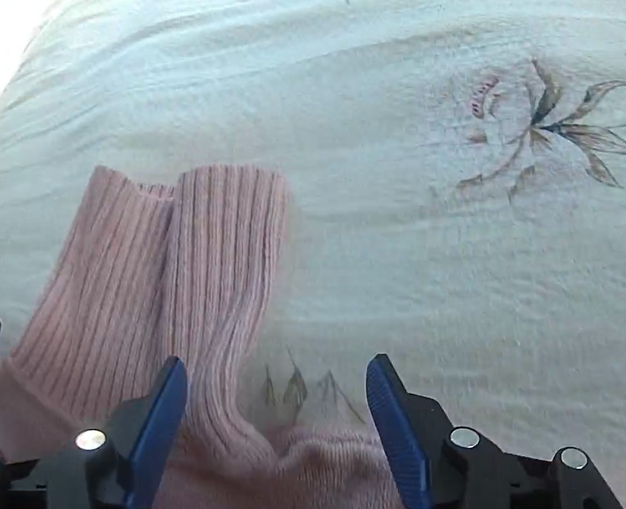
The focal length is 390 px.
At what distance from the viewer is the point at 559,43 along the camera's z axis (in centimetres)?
16.7

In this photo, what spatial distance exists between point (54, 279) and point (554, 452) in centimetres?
25.6

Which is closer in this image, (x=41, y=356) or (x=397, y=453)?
(x=397, y=453)

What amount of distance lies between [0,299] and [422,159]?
0.307m

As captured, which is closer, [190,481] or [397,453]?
[397,453]

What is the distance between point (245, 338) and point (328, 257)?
0.174ft

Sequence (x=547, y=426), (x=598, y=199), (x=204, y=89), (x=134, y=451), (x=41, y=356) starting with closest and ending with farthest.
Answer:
(x=134, y=451) → (x=547, y=426) → (x=598, y=199) → (x=41, y=356) → (x=204, y=89)

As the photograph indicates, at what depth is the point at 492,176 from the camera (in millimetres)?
161

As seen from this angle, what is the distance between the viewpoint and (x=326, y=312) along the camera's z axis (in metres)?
0.171

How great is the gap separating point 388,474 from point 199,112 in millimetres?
236

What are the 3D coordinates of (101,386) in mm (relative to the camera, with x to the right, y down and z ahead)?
(-110, 70, 177)

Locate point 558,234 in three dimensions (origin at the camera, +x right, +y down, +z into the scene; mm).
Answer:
(101, -9, 139)

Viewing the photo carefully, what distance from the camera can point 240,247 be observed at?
176 mm

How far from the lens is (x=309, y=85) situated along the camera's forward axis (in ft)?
0.734

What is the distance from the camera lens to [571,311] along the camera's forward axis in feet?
0.414

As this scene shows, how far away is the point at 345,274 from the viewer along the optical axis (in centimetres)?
17.4

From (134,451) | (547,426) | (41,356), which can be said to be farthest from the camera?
(41,356)

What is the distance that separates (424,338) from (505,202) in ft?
0.222

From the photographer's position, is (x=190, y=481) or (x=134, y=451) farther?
(x=190, y=481)

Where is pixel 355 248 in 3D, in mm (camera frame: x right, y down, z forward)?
(19, -3, 177)

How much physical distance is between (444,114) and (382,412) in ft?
0.481

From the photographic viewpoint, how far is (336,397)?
0.154 metres

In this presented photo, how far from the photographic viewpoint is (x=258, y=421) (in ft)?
0.527
